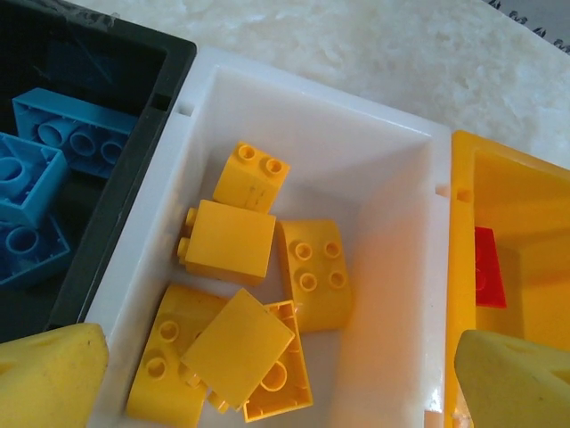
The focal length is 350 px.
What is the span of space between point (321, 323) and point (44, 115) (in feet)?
0.568

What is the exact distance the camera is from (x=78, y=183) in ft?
0.621

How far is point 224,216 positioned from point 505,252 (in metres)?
0.193

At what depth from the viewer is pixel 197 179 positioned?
0.179 metres

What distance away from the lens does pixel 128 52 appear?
15.3cm

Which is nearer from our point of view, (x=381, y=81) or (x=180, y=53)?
(x=180, y=53)

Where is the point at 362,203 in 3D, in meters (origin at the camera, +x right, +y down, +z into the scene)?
(0.050, -0.008, 0.213)

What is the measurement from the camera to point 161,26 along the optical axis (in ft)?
0.812

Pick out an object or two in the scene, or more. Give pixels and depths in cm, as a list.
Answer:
- black bin [134, 169]: 12.4 cm
- white bin [383, 178]: 18.9 cm

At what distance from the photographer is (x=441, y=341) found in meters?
0.127

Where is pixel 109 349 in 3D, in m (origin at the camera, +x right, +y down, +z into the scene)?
(-0.051, 0.040, 0.105)

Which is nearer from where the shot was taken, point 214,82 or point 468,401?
point 468,401

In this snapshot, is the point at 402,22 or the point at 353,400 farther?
the point at 402,22

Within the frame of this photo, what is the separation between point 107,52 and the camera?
15.6 centimetres

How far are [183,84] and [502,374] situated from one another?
0.458 feet

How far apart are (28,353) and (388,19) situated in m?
0.337

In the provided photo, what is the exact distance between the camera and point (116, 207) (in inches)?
4.66

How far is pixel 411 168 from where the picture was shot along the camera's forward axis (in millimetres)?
168
